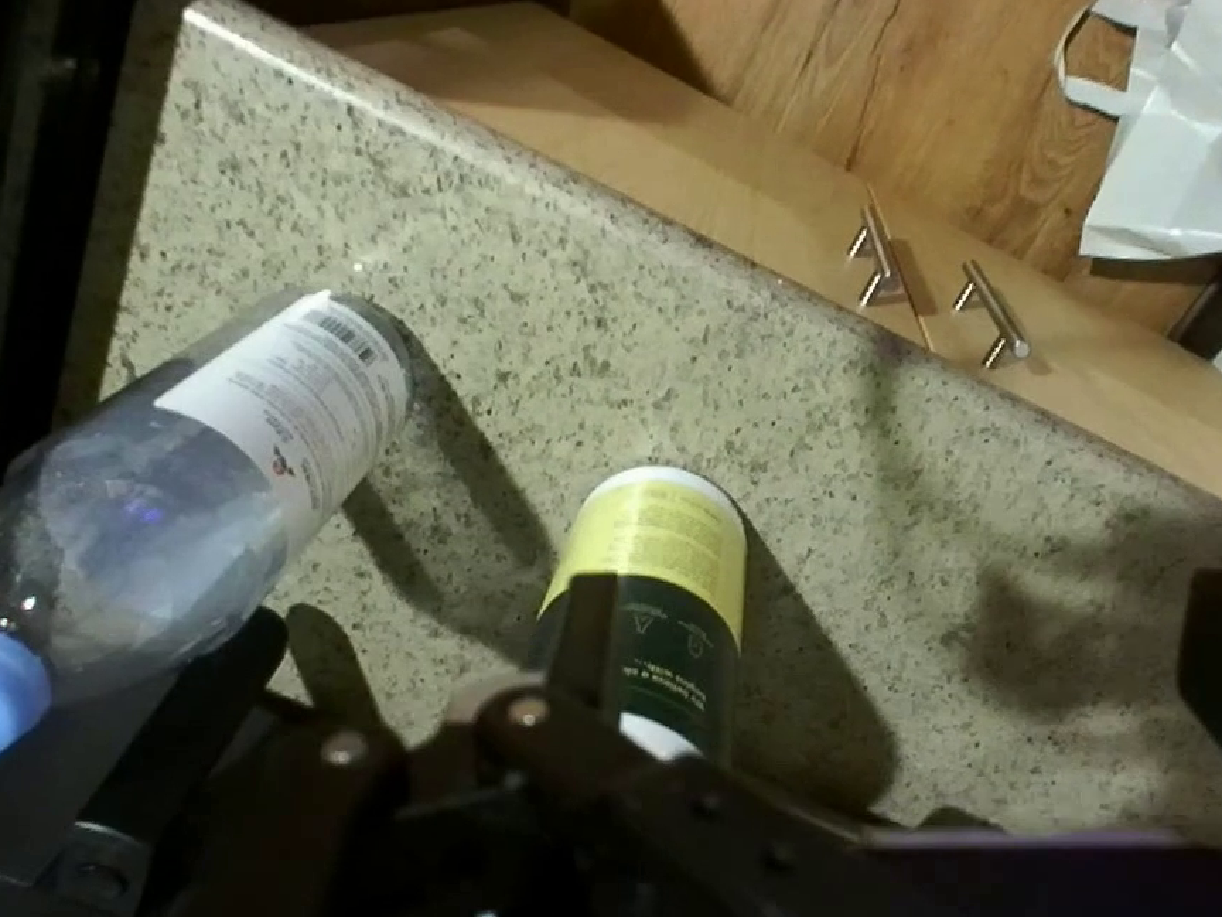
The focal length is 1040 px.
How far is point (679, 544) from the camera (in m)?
0.435
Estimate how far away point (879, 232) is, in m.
0.881
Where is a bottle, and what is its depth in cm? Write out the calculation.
Position in the image: (146, 521)
Edges: (81, 420), (223, 641)
Apparent size = sqrt((223 - 81)^2 + (641 - 420)^2) = 263 px
Actual size ≈ 8.0 cm
Depth = focal length * actual size / apparent size = 1040 * 8.0 / 263 = 31.6 cm
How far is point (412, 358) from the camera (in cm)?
47.6
